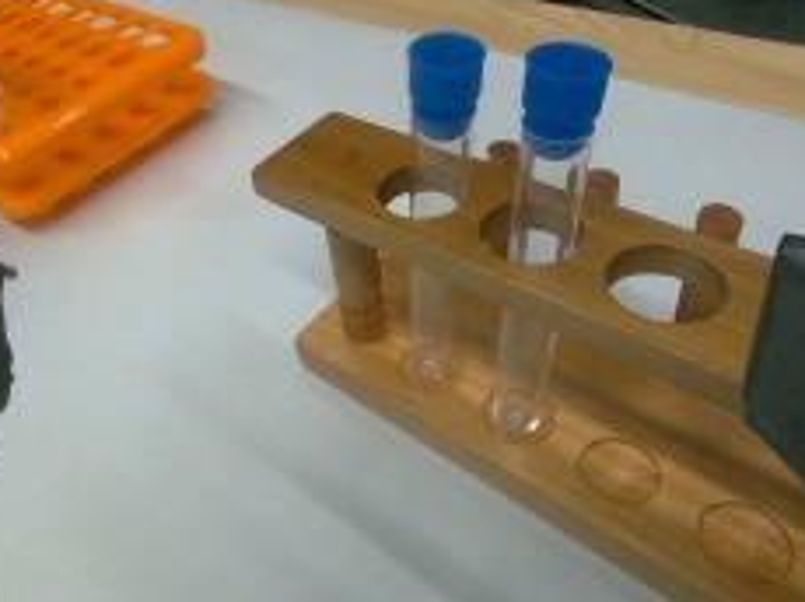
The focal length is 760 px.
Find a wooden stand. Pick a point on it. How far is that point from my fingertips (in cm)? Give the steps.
Where the fingertips would meet: at (356, 264), depth: about 11.2 cm
Wooden stand: at (649, 474), depth: about 19.5 cm
Ahead = object depth - fingertip depth = 19.5 - 11.2 = 8.3 cm
Right of the fingertips: about 8.2 cm
Down from the fingertips: about 5.9 cm
Total distance = sqrt(ahead^2 + right^2 + down^2) = sqrt(8.3^2 + 8.2^2 + 5.9^2) = 13.1 cm
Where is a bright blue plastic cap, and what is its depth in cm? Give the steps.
Pixel: (442, 54)
Opposite edges: (446, 33), (446, 138)
Size in pixels = 138 - 33 = 105 px
Physical size: about 2.2 cm
Depth = focal length * physical size / size in pixels = 760 * 2.2 / 105 = 15.9 cm
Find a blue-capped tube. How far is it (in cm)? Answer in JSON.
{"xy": [568, 68], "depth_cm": 14.5}
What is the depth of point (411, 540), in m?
0.21
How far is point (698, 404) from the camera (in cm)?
20.8
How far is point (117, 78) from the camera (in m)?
0.35
